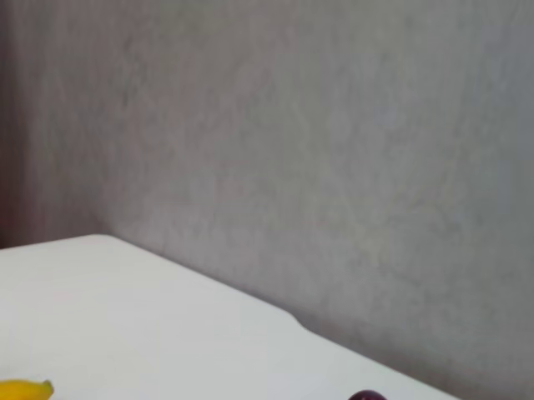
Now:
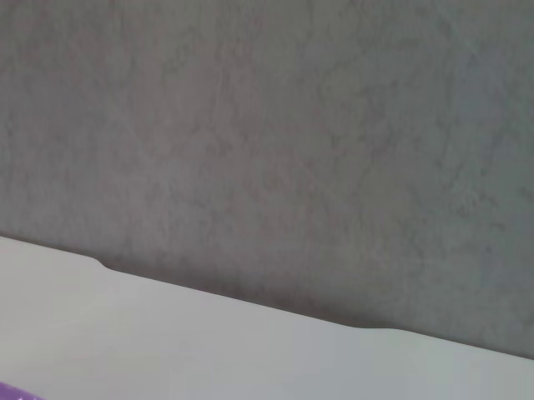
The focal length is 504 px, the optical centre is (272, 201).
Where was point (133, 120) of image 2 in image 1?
[347, 184]
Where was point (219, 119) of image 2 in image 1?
[450, 196]
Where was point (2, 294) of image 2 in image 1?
[214, 352]
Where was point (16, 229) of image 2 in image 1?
[213, 271]
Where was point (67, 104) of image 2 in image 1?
[280, 161]
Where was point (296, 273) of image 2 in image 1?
[523, 379]
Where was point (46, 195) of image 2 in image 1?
[247, 244]
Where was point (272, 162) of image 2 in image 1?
[511, 251]
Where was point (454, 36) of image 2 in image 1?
out of view
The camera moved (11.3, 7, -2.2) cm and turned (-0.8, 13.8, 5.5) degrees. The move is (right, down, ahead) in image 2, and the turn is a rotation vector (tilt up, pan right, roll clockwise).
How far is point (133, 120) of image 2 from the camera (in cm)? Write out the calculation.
Match in image 1: (347, 184)
Lens distortion: small
Corrected for the turn = (347, 184) rotated by (0.8, -13.8, -5.5) degrees = (223, 176)
Parallax in x = 223 − 133 = 90 px
Pixels from centre = 223 − 272 = -49 px
Depth = (focal length × move right − pixels from centre × move ahead) / parallax = (504 × 11.3 − (-49) × (-2.2)) / 90 = (5695.2 − 107.8) / 90 = 5587.4 / 90 = 62.1 cm
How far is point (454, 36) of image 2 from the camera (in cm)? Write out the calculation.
Match in image 1: out of view, so can't triangulate
Depth by eye ≈ 48.8 cm
